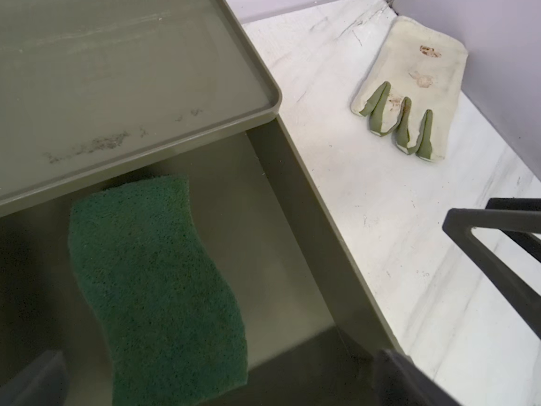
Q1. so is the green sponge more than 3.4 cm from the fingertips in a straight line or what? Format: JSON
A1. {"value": true}

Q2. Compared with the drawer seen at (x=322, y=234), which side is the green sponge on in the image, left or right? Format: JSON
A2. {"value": "left"}

